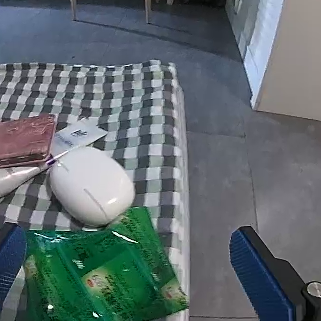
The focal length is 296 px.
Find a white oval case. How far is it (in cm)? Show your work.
Position in the image: (92, 184)
Opposite edges: (64, 208), (118, 163)
Apparent span = √((118 - 64)² + (208 - 163)²) = 70 px
Physical span ≈ 4.5 cm
Depth = focal length × physical span / apparent span = 296 × 4.5 / 70 = 19.0 cm
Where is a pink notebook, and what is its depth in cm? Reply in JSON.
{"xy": [14, 141], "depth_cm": 21.2}
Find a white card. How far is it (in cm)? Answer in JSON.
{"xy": [80, 132], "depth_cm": 24.5}
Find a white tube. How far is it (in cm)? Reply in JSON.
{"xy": [4, 182], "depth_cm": 19.5}
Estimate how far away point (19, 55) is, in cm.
140.2
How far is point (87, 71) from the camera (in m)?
0.297
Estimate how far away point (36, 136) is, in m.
0.216
